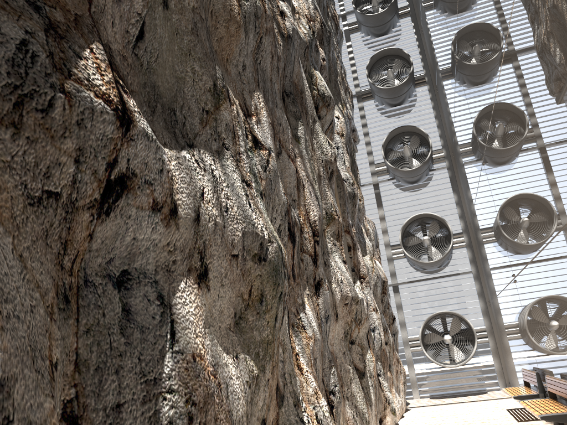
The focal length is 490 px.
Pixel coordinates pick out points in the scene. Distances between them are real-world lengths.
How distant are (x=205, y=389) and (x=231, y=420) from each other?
0.37 meters

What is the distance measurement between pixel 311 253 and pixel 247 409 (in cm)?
303

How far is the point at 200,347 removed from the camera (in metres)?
2.66

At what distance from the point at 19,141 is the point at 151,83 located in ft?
4.79

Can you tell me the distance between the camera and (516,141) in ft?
23.0

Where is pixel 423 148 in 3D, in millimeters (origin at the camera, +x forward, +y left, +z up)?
(16187, -4627, 2126)

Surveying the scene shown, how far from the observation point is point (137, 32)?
3006 millimetres

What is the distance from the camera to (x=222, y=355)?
291 cm

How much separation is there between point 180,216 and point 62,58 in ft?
3.42

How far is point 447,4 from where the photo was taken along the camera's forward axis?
10.7m

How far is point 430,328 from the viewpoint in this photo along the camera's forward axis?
15.4 m

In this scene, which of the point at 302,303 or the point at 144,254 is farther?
the point at 302,303

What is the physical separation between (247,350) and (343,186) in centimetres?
711

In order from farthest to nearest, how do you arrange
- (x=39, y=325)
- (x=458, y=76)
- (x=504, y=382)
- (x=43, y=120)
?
1. (x=504, y=382)
2. (x=458, y=76)
3. (x=43, y=120)
4. (x=39, y=325)

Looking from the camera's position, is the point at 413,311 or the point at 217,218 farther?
the point at 413,311

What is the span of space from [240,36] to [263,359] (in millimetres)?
3123

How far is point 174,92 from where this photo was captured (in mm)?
3384

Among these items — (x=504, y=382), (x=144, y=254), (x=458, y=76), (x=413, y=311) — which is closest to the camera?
(x=144, y=254)

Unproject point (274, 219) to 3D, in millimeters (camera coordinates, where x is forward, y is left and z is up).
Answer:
(4804, 89, -68)

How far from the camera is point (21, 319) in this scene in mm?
1501

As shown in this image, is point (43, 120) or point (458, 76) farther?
point (458, 76)

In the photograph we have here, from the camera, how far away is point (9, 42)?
190 cm

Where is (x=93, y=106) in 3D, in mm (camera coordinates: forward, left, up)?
(2115, 819, 457)
